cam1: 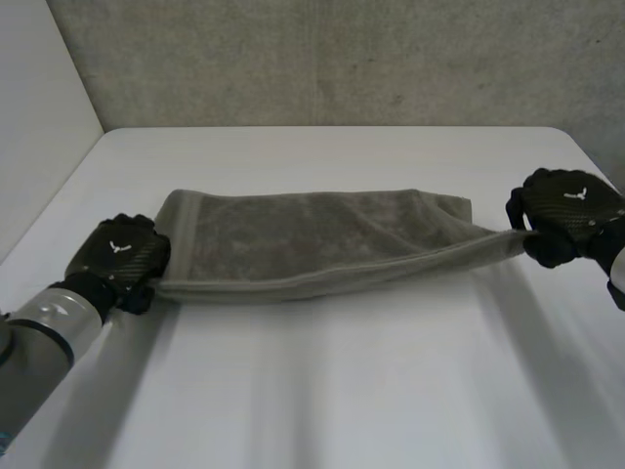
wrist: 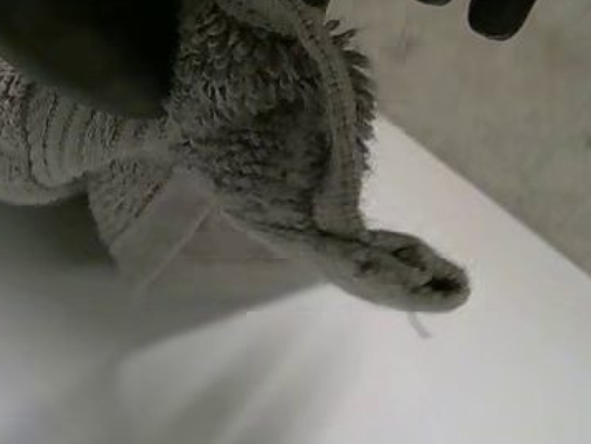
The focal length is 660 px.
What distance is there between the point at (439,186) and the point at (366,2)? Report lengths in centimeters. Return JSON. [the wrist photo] {"answer_cm": 21.1}
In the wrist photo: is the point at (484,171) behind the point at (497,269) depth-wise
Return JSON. {"answer": true}
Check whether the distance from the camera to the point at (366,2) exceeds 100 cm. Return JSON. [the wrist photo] {"answer": false}
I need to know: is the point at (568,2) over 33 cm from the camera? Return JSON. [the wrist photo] {"answer": true}
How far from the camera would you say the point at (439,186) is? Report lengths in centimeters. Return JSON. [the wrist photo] {"answer_cm": 65.9}
